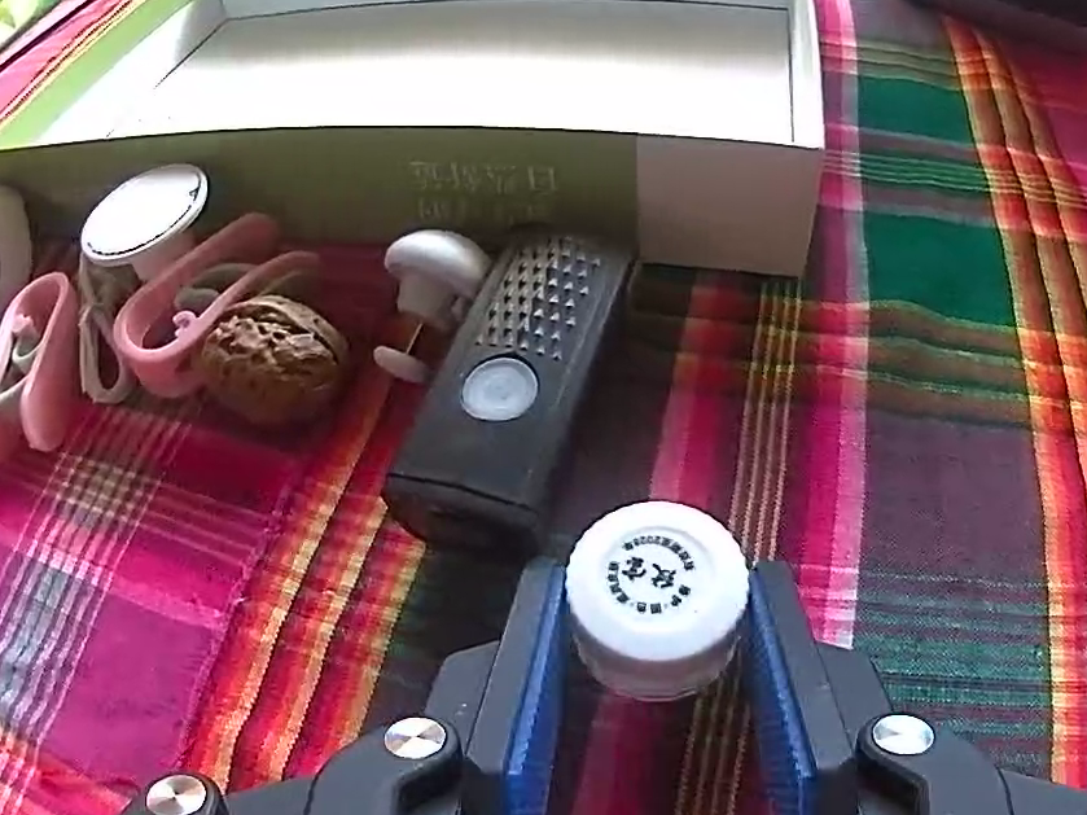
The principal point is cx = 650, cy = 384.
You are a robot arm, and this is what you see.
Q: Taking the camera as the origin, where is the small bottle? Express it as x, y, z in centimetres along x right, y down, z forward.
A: 0.1, 2.8, 11.3
